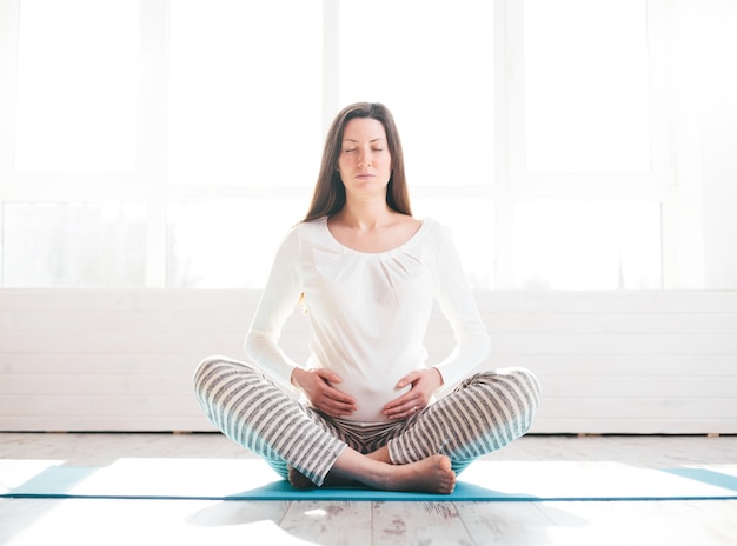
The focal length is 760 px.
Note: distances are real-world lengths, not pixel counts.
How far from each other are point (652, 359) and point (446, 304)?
4.72 feet

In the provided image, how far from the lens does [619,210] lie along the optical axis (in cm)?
356

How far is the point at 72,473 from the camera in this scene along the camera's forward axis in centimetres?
179

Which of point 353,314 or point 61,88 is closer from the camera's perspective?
point 353,314

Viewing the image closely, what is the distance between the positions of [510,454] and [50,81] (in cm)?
277

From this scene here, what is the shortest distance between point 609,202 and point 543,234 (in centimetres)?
34

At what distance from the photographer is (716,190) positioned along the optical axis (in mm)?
3271

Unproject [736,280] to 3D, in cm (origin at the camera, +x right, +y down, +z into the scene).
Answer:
(155, 3, 319)

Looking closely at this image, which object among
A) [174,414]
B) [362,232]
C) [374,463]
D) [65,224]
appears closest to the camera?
[374,463]

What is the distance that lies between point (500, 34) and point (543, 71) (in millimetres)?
263

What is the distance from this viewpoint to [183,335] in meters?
2.97

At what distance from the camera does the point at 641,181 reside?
352 cm

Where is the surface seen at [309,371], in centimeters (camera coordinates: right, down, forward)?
(-13, 22, 171)

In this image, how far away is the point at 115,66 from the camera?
142 inches

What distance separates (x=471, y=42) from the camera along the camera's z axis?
3.59m

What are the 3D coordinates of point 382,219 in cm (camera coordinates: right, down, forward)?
(3, -14, 191)

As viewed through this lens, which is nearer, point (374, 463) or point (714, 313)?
point (374, 463)

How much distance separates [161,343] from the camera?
2.96 m

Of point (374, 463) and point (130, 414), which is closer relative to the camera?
point (374, 463)

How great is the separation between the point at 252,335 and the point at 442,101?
6.81 ft

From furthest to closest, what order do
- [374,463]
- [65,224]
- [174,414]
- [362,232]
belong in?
[65,224] → [174,414] → [362,232] → [374,463]

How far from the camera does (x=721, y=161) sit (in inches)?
129

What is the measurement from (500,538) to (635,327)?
2.00m
